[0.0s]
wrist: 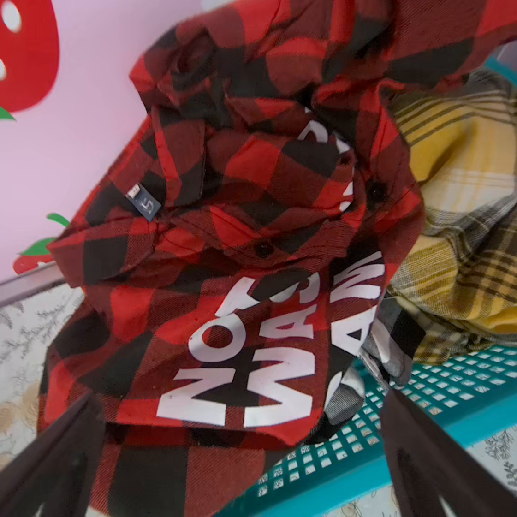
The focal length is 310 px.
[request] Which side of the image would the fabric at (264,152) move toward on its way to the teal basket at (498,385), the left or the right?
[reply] Right.
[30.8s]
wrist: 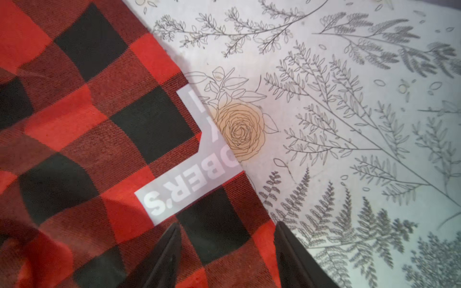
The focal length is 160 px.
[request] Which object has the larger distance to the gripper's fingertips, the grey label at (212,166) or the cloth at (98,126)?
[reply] The cloth.
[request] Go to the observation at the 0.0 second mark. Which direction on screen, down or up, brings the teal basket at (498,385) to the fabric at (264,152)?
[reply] Up.
